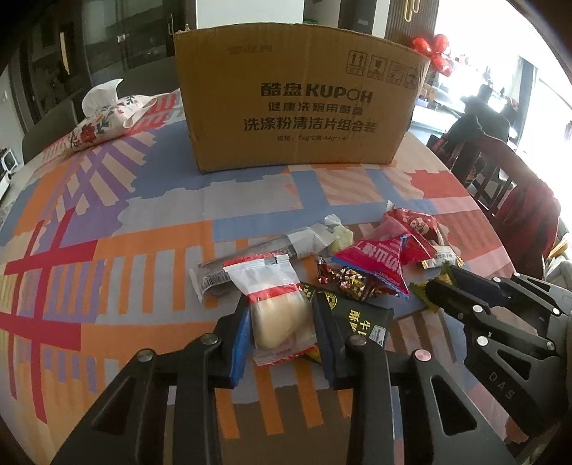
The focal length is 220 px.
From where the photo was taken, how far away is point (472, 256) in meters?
0.170

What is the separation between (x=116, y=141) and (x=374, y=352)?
45.2cm

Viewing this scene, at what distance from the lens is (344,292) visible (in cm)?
13.5

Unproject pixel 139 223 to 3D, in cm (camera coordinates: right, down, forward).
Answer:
(-13.6, -1.9, 17.5)

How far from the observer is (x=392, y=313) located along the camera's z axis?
0.130m

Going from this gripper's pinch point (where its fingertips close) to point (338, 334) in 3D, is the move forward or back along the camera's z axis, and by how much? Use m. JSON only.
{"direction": "back", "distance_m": 0.046}

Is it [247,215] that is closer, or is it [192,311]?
[192,311]

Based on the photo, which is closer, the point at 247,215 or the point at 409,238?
the point at 409,238

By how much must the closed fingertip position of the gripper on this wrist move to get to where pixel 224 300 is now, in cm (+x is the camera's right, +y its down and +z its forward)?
(-4.0, 0.4, 1.1)

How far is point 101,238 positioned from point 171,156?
13.4cm

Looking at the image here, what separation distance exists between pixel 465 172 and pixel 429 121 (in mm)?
2264

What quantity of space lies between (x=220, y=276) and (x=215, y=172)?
132 millimetres

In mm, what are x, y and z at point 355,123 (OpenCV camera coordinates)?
(71, -119, 187)

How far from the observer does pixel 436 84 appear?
1.617 m

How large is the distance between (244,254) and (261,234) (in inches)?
1.26

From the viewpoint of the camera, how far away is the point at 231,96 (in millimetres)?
147

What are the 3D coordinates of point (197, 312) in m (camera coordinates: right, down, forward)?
(-0.058, 0.046, 0.135)

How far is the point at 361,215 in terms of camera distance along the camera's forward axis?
0.624ft

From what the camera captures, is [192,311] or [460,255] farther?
[460,255]

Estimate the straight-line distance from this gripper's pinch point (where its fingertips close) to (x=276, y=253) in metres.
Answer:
0.031

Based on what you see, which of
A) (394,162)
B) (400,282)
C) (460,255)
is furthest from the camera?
(394,162)

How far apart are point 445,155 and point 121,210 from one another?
63.4 cm

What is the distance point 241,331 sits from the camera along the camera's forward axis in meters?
0.087

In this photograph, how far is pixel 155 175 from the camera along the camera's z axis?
216mm

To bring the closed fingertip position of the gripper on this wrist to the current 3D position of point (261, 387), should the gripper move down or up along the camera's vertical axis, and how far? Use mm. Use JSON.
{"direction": "down", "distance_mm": 51}

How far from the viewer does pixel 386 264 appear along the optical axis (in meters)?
0.130

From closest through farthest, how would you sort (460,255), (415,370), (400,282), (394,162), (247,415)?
(415,370)
(247,415)
(400,282)
(460,255)
(394,162)
